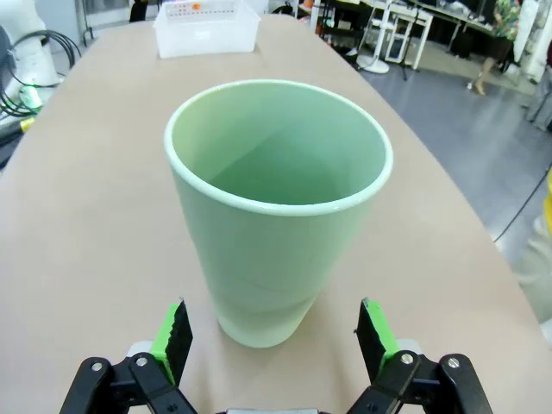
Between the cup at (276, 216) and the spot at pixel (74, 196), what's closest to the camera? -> The cup at (276, 216) is in front.
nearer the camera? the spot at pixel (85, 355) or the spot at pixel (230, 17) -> I'd say the spot at pixel (85, 355).
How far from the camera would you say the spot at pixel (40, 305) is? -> I'd say 8.2 in.
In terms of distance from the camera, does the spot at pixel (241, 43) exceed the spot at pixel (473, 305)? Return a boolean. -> True
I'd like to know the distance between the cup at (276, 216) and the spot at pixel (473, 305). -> approx 10.0 in
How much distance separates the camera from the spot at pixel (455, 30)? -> I'd say 149.4 in.
